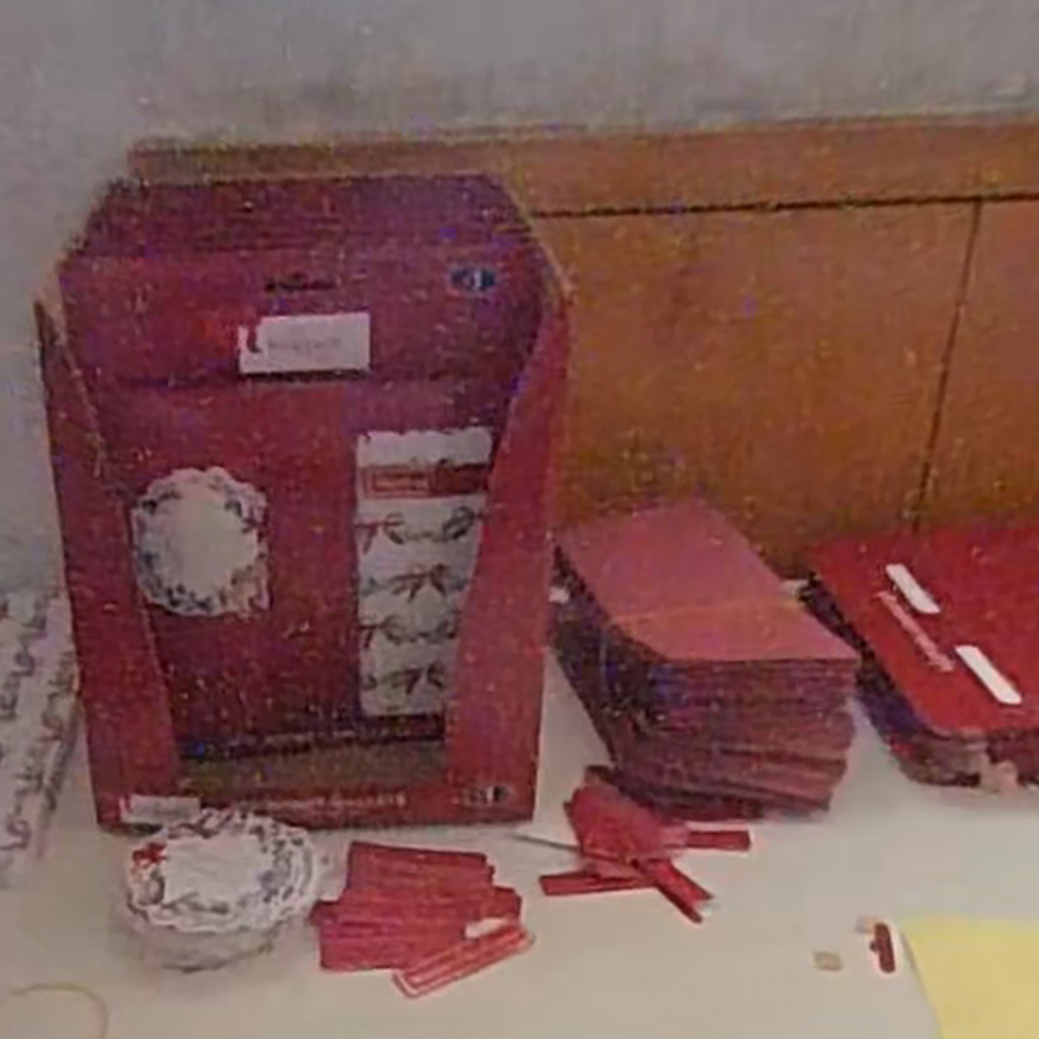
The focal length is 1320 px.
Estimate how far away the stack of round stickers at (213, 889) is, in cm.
54.9
